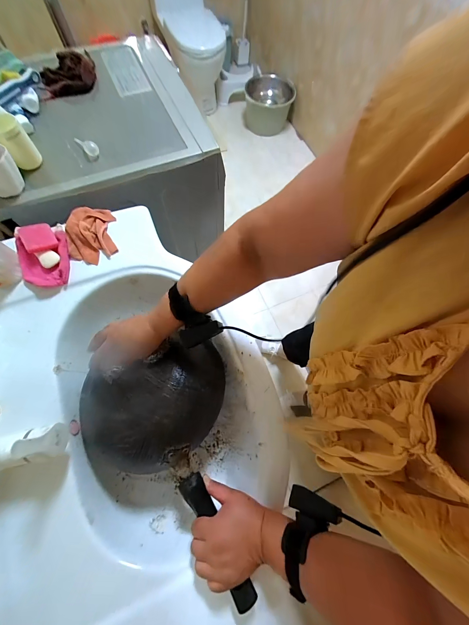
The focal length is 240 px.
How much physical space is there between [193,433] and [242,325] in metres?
0.902

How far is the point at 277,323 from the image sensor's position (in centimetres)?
130.2

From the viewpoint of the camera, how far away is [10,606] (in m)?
0.338

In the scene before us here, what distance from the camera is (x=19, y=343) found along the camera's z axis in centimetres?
48.0

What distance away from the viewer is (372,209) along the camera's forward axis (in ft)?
0.506

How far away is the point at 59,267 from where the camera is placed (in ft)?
1.692

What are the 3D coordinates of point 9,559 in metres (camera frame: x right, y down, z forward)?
(-0.333, 0.366, 0.354)

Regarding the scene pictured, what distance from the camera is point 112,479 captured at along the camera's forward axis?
0.491 metres

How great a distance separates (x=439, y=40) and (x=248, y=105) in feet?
7.532

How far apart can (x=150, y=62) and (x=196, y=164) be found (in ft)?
1.668

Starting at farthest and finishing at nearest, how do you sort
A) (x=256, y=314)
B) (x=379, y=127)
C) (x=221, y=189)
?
(x=256, y=314)
(x=221, y=189)
(x=379, y=127)

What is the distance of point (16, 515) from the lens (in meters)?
0.373

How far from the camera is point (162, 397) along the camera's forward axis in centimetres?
39.8

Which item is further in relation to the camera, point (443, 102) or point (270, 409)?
point (270, 409)

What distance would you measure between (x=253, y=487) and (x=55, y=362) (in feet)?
1.489

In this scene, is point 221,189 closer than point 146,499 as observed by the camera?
No

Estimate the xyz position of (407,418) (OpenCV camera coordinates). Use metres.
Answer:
(0.112, 0.068, 0.154)

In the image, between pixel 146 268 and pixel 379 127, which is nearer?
pixel 379 127

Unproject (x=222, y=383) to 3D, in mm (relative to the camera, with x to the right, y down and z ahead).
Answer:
(-23, 137, 463)

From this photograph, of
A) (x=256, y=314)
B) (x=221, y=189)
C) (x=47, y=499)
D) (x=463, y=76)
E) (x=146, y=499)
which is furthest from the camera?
(x=256, y=314)

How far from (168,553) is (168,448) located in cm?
16.8

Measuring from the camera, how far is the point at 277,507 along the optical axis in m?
0.389

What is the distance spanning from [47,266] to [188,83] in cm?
249.1
